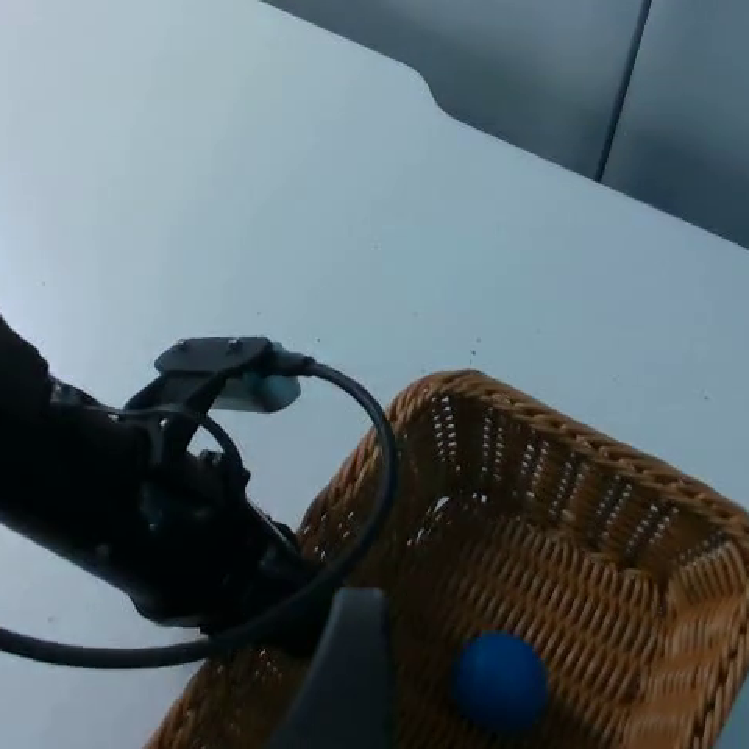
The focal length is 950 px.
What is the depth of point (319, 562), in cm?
46.0
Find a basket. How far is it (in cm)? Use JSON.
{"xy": [536, 529], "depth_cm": 52.4}
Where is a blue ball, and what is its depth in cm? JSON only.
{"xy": [500, 678], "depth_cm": 44.1}
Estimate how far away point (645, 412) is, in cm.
57.2
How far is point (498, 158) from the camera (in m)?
0.694
